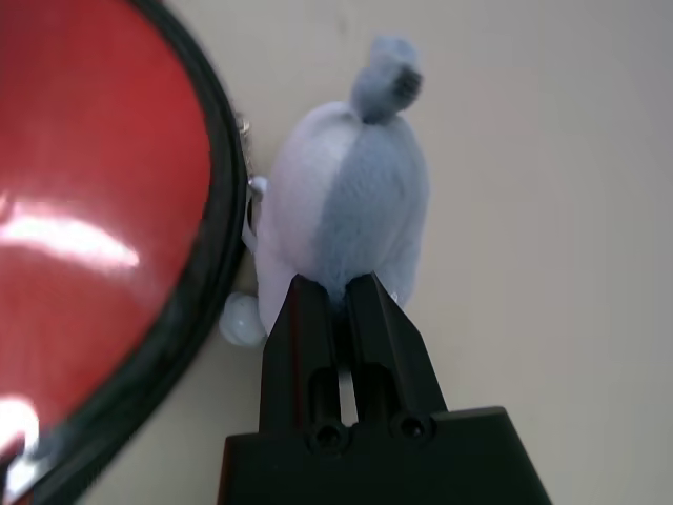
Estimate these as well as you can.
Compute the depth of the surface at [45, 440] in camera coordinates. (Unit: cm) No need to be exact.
It's about 14cm away.
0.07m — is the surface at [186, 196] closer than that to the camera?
no
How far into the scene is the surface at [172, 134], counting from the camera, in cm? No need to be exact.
Roughly 15cm from the viewpoint.
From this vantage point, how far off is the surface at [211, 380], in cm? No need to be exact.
That's 16cm.
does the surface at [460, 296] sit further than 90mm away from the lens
yes
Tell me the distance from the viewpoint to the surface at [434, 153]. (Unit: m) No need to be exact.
Maybe 0.20m.
